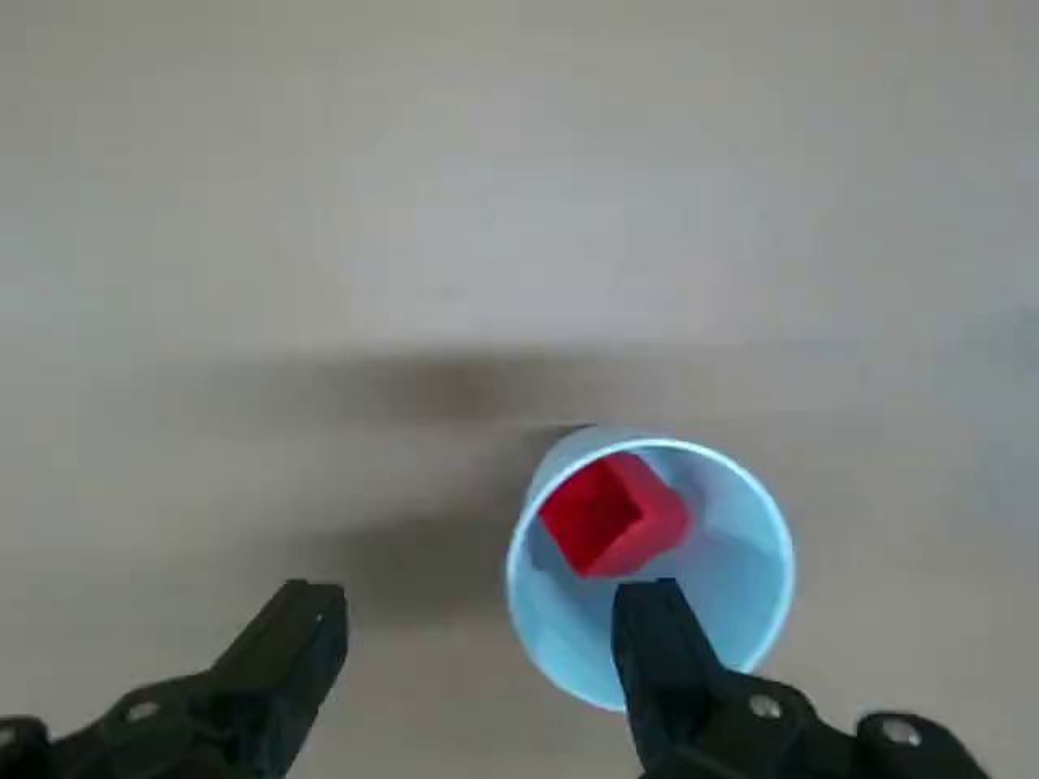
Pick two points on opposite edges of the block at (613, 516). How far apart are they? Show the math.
Real size: about 4.3 cm
Opposite edges: (561, 551), (665, 482)
Size in the image = sqrt((665 - 561)^2 + (551 - 482)^2) = 125 px
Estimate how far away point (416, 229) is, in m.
0.233
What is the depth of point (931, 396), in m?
0.250
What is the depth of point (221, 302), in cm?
23.3
